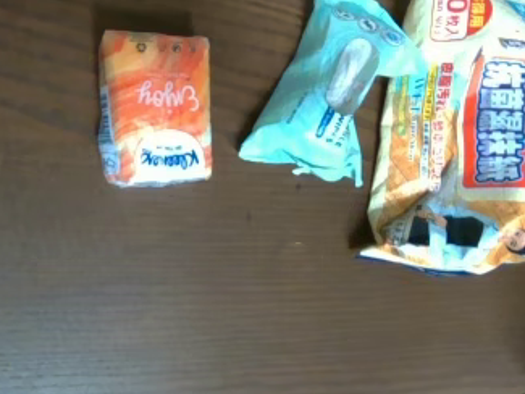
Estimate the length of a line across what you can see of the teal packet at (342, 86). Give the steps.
Real size ≈ 11.3 cm
Opposite edges: (302, 173), (381, 5)
Size in pixels = √((381 - 302)² + (173 - 5)²) = 186 px
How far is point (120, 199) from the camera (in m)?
0.285
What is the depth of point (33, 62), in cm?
26.4
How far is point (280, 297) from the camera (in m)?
0.328
